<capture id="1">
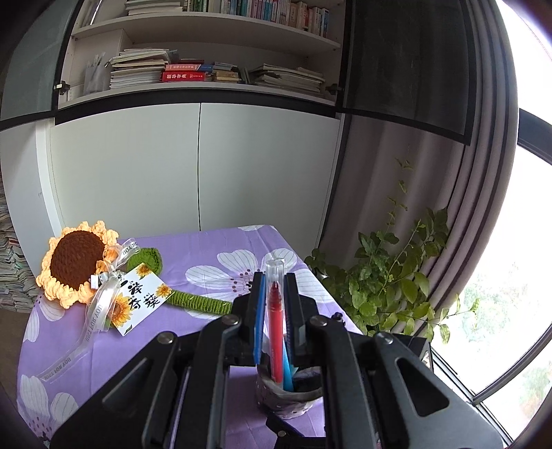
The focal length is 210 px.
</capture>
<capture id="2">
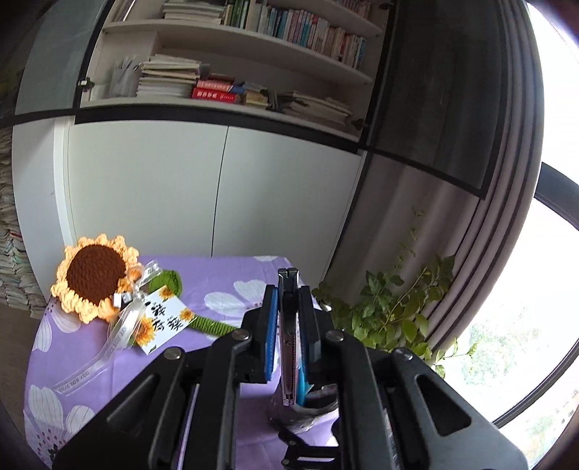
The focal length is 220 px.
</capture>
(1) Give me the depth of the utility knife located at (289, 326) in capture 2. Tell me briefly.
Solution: Maybe 11.3 cm.
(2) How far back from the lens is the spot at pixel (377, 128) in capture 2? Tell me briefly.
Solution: I'd say 73.3 cm.
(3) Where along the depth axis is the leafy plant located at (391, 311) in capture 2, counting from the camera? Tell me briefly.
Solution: About 56.2 cm from the camera.
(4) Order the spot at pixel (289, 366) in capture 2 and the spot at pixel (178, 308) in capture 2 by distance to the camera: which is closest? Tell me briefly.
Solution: Closer: the spot at pixel (289, 366) in capture 2
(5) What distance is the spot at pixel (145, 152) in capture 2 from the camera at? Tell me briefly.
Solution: Roughly 49.1 cm from the viewpoint.
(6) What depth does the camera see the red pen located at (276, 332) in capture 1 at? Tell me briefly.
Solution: Roughly 12.0 cm.
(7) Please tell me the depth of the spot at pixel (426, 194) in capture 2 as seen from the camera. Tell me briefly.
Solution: I'd say 63.1 cm.
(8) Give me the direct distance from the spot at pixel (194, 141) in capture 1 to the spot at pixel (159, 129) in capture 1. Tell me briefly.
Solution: 11.7 cm or so.
